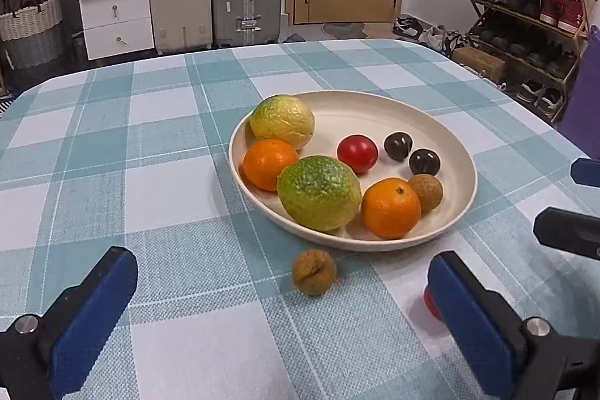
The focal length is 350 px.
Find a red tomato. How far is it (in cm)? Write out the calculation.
Position in the image: (358, 153)
Endpoints: (343, 140), (373, 164)
Apparent size = sqrt((373 - 343)**2 + (164 - 140)**2) = 38 px
Actual size ~ 3.3 cm
Distance = focal length * actual size / apparent size = 350 * 3.3 / 38 = 30.4 cm
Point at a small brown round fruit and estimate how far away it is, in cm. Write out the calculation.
Position in the image: (314, 271)
Endpoints: (297, 288), (330, 255)
Apparent size = sqrt((330 - 297)**2 + (288 - 255)**2) = 47 px
Actual size ~ 2.8 cm
Distance = focal length * actual size / apparent size = 350 * 2.8 / 47 = 20.9 cm
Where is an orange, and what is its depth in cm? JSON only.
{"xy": [390, 207], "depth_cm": 22.5}
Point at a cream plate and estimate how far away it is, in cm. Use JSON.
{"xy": [343, 112], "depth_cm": 37.6}
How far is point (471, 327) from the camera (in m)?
0.07
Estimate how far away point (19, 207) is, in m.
0.25
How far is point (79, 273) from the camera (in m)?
0.20
